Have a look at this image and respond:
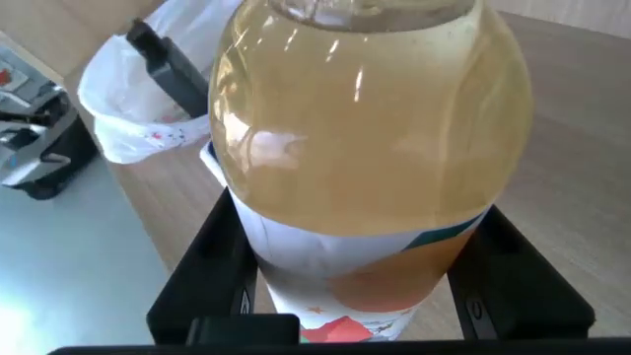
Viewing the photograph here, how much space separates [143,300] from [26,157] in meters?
1.04

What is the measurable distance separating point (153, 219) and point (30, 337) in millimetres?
1376

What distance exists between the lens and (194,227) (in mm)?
378

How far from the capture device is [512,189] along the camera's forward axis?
0.28 m

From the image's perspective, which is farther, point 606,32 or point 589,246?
point 606,32

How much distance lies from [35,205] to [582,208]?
2.24 metres

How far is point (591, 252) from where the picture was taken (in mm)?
241

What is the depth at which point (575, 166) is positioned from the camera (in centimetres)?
27.7

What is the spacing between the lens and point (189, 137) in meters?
0.43

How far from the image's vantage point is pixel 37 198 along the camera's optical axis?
169.4 centimetres

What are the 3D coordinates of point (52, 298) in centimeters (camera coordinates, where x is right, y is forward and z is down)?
(-109.4, 132.9, 51.7)

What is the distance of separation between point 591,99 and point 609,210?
0.381 ft

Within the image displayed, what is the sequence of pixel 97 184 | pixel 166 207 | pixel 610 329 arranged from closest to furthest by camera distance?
pixel 610 329 < pixel 166 207 < pixel 97 184

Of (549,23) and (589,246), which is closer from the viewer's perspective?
(589,246)

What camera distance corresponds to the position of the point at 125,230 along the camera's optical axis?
1419mm

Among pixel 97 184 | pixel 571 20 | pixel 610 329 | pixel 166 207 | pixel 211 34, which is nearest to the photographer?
pixel 610 329

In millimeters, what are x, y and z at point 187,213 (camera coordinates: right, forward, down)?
(-155, 392, 47)

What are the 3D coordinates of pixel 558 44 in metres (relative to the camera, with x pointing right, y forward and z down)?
(0.262, 0.346, -0.139)

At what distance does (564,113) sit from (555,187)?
82 mm

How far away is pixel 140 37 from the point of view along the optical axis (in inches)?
14.75

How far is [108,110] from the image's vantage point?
41.6cm

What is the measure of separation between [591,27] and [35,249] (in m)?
2.06

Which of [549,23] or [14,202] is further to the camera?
[14,202]
